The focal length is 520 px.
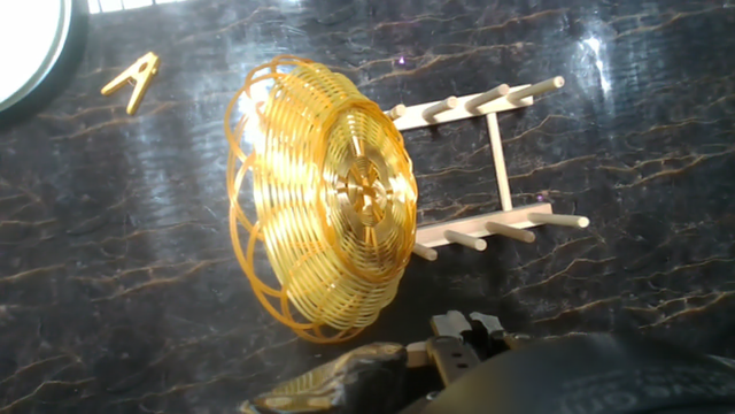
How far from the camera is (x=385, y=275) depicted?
38.2 centimetres

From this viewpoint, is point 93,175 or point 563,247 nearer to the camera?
point 93,175

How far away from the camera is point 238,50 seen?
48.0 centimetres

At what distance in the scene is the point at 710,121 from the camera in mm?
545

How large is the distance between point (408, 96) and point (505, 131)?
4.10 inches

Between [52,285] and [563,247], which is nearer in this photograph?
[52,285]

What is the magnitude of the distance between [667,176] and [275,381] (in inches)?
17.60

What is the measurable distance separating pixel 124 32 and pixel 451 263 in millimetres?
370

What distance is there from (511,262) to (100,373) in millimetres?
402

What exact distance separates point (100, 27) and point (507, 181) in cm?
40.1

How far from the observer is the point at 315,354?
50.1 cm

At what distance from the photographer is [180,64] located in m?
0.474

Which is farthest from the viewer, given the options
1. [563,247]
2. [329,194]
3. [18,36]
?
[563,247]

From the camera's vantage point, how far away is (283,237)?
12.61 inches

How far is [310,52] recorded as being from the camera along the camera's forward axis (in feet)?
1.604

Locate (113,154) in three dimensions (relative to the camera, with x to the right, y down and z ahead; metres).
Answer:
(-0.235, -0.050, 0.469)

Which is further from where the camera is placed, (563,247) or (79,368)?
(563,247)

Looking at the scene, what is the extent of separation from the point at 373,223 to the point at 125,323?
0.862ft

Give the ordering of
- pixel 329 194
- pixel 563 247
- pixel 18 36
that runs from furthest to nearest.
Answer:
pixel 563 247 > pixel 18 36 > pixel 329 194

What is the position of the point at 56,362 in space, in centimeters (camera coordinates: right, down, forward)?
(-28.7, 13.7, 47.0)

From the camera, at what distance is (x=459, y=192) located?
0.513 m

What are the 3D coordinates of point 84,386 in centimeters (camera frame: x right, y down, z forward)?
(-26.4, 16.0, 47.4)

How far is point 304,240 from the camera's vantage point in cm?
32.4
